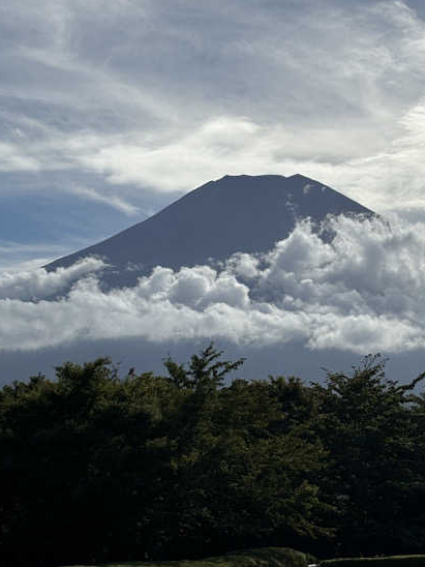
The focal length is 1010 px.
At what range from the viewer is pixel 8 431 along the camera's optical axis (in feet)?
119

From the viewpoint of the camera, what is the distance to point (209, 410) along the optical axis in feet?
128

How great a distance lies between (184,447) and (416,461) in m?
14.2

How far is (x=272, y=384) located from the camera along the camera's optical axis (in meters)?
51.0

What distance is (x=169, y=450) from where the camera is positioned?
1449 inches

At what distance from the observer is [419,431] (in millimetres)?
49647

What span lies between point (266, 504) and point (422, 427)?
14179 mm

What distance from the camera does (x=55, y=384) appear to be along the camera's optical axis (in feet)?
124

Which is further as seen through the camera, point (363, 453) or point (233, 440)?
point (363, 453)

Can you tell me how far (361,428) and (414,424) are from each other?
3.33m

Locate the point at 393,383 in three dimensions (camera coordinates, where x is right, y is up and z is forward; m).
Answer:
(8.64, -4.79, 48.08)

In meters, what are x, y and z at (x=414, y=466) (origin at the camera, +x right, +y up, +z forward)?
(9.47, -8.60, 47.28)

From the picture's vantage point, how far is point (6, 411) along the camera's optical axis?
121 feet

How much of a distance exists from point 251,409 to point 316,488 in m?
4.75

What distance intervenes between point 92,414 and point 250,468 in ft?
21.1

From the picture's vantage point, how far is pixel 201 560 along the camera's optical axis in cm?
3452

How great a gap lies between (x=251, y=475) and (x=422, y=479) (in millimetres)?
11470

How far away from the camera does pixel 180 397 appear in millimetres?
38659

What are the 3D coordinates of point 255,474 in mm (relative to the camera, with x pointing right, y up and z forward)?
(1643, -7204, 38197)

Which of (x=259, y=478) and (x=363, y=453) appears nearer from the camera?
(x=259, y=478)

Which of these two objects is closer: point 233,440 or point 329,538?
point 233,440
